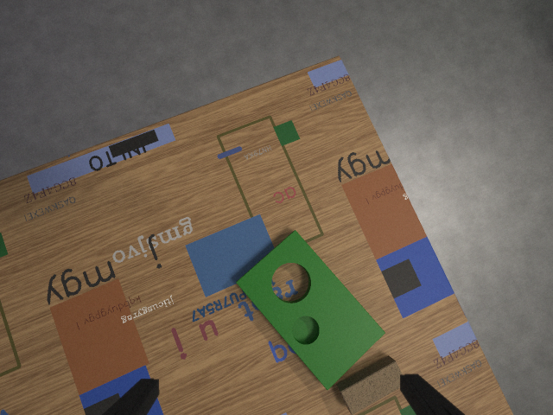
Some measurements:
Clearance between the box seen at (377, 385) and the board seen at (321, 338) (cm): 0.8 centimetres
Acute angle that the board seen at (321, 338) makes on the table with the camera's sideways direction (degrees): 49°
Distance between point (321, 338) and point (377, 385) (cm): 6.8 centimetres
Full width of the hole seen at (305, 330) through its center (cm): 2.7 centimetres
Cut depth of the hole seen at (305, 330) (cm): 1.0 centimetres
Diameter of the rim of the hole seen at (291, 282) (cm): 4.0 centimetres
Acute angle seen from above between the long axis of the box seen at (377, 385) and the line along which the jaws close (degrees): 25°
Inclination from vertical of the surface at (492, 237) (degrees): 90°
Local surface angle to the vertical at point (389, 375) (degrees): 90°
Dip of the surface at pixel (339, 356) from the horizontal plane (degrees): 0°
